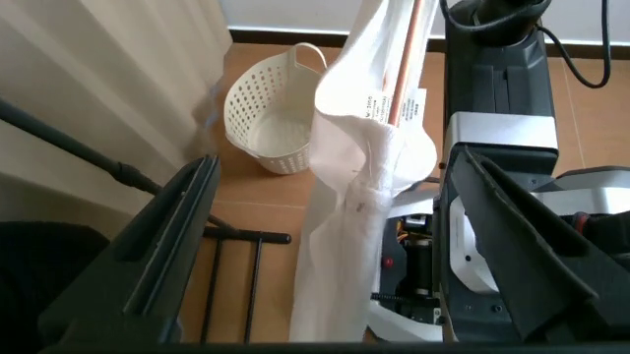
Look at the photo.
> Range to the spot at pixel (563, 195)?
41 centimetres
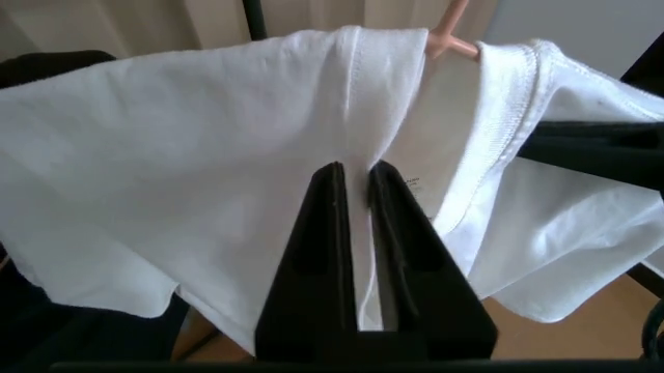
> Range to the spot at pixel (26, 296)?
32 centimetres
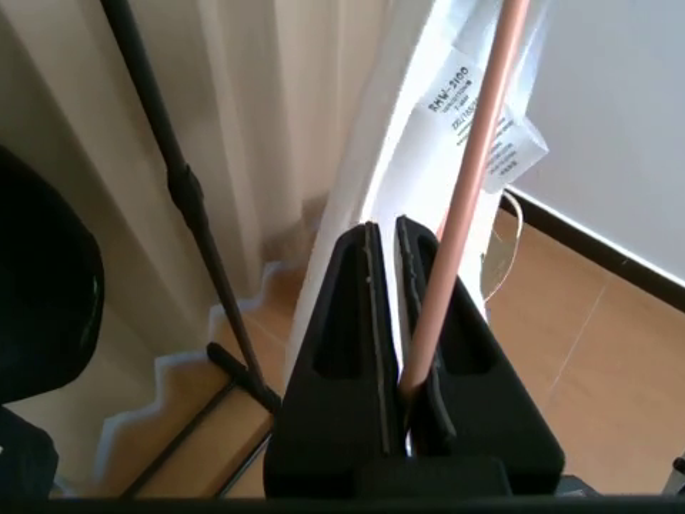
> Range to the spot at pixel (281, 324)?
131 centimetres
